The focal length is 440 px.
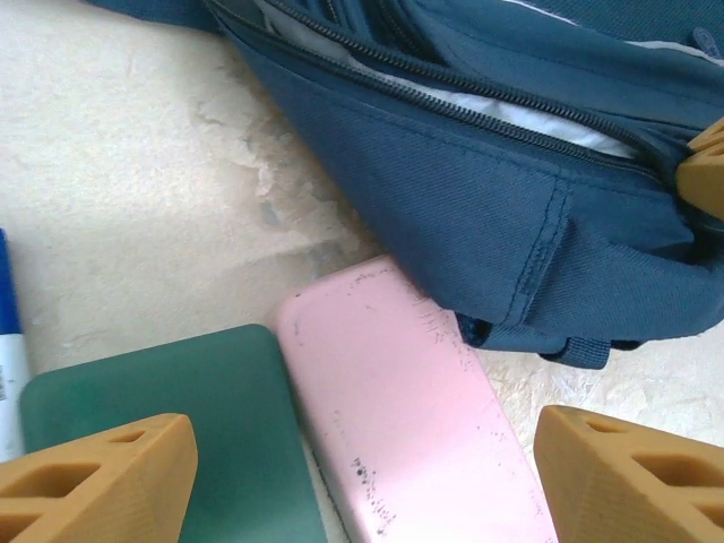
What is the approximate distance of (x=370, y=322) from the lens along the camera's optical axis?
150 millimetres

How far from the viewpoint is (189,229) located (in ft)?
0.533

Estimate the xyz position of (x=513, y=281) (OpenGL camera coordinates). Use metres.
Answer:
(0.053, -0.004, -0.149)

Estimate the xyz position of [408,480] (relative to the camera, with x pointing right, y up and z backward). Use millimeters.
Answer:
(16, -67, -140)

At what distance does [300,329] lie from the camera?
140 millimetres

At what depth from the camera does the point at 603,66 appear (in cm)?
18.4

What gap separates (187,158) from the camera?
16.9 centimetres

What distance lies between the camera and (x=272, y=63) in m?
0.145

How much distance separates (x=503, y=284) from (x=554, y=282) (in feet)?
0.057

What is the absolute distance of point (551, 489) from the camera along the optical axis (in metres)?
0.088

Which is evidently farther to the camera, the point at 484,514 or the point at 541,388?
the point at 541,388

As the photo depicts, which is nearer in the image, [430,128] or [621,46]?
[430,128]

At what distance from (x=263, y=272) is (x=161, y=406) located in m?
0.062

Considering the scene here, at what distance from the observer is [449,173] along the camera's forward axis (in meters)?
0.135

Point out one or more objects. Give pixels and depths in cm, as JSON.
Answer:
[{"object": "pink case", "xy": [407, 419], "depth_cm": 14.6}, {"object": "green case", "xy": [170, 396], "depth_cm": 12.4}]

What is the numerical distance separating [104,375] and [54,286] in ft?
0.140

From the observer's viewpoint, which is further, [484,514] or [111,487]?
[484,514]

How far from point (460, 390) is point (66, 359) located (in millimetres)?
131
